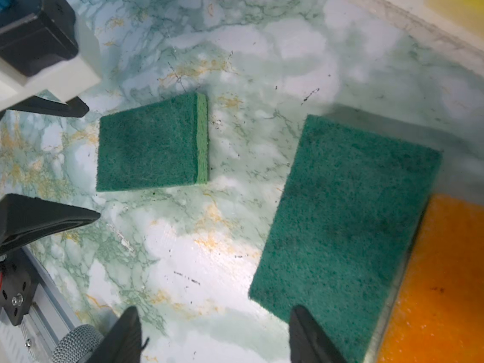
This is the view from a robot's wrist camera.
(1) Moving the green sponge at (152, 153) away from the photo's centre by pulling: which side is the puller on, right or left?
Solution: left
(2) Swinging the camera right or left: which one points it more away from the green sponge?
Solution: right
